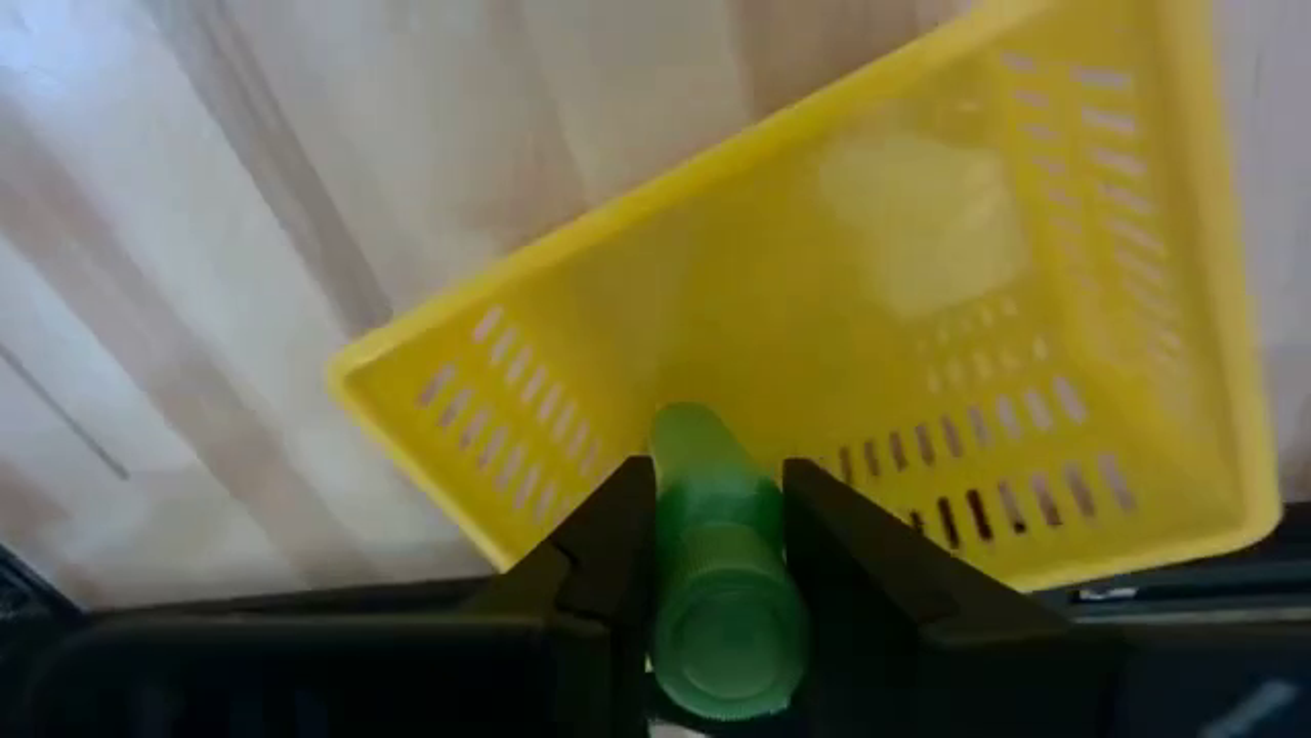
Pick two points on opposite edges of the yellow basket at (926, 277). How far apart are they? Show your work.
Actual size ≈ 15.5 cm
Edges: (337, 387), (1240, 263)
Apparent size = √((1240 − 337)² + (387 − 263)²) = 911 px
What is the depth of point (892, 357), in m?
0.176
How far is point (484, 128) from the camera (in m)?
0.159
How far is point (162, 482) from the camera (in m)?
0.251
